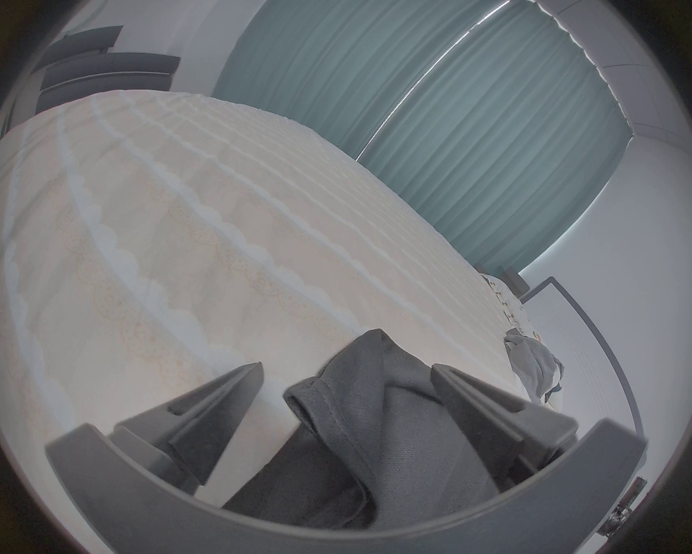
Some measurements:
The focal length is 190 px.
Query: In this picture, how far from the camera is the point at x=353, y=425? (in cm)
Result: 8.4cm
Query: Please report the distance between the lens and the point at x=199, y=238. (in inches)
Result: 4.3in
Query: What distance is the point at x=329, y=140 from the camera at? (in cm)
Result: 122.9cm
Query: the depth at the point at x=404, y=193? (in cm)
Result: 131.4cm
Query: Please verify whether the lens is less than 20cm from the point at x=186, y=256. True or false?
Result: true
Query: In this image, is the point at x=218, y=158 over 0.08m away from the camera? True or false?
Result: true
